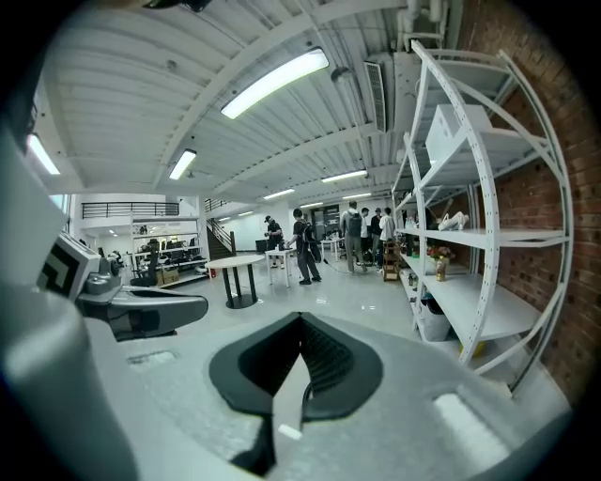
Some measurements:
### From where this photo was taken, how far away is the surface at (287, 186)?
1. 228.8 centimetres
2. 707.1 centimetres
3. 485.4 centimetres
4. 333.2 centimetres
3.

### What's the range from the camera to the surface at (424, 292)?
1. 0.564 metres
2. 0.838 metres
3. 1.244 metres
3.

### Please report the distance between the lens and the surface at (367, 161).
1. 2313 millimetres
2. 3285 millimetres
2.

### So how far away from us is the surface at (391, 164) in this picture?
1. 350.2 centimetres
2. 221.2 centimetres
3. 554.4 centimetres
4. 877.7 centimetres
1.

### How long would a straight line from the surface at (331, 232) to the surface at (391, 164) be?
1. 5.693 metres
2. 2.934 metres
2.

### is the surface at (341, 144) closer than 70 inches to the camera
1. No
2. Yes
1.

